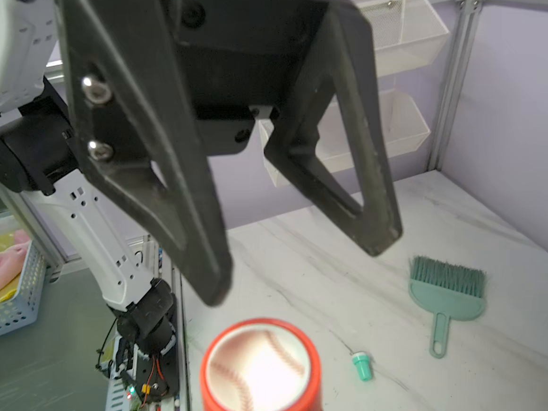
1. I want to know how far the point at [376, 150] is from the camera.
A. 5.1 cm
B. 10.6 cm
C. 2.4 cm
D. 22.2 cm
B.
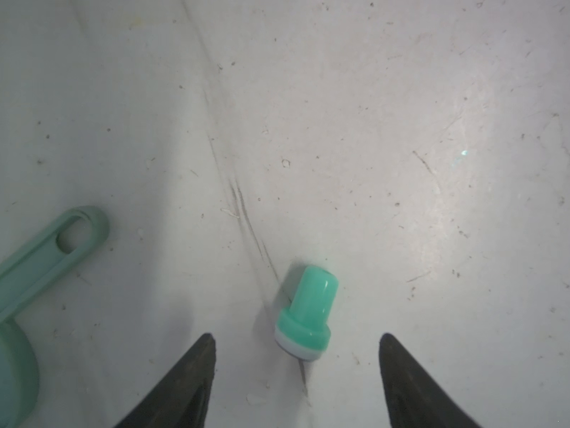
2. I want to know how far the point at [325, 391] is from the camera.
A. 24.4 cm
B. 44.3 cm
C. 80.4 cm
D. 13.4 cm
D.
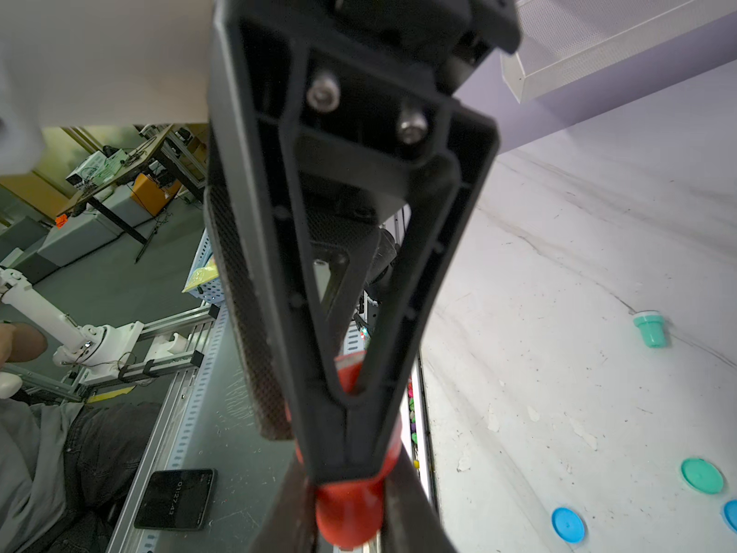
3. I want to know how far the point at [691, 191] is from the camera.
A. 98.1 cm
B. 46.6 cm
B.
